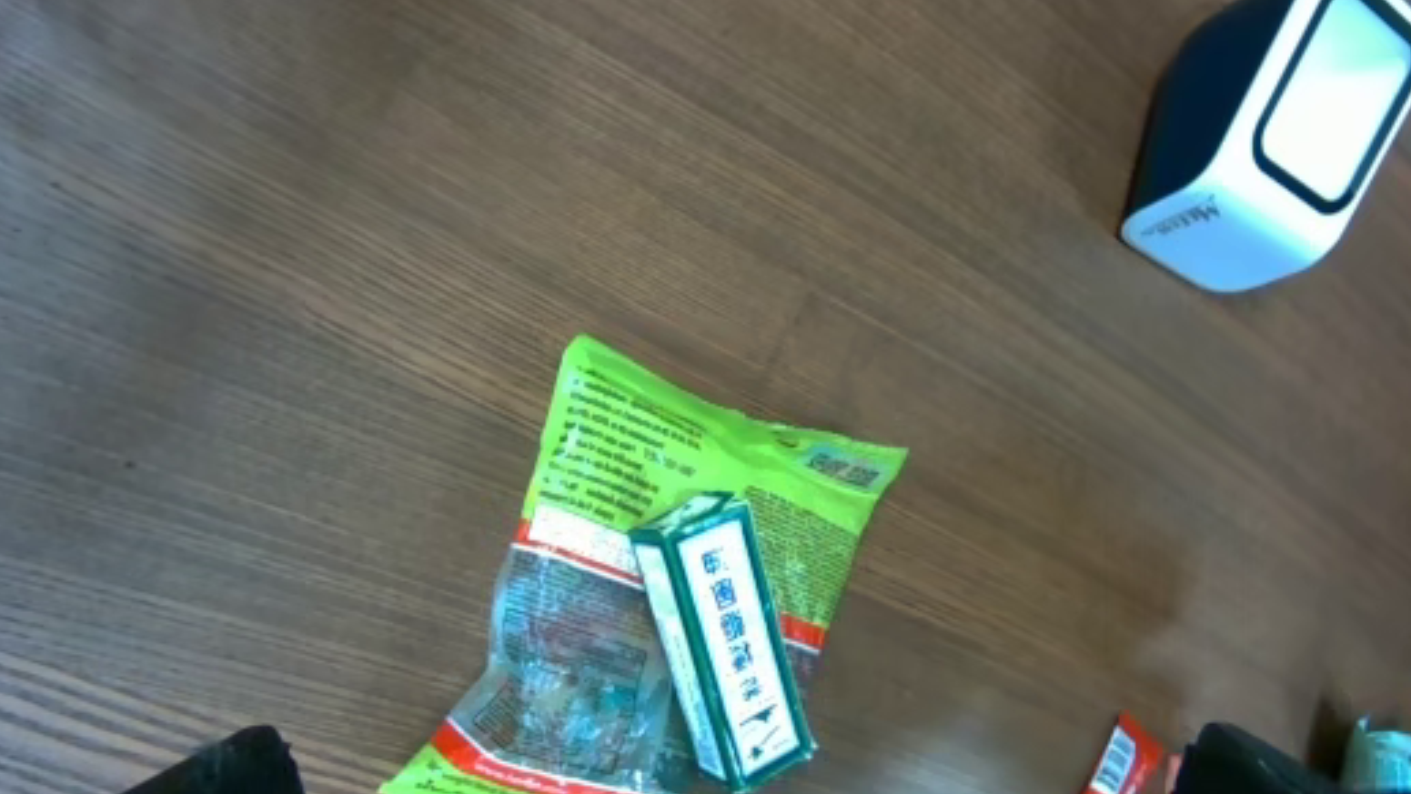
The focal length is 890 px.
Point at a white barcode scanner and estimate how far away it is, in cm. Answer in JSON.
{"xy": [1297, 75], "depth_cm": 37.0}
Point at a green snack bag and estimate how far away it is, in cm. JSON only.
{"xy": [558, 762], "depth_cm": 28.1}
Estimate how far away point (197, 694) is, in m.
0.266
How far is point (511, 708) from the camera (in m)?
0.277
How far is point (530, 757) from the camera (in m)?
0.276
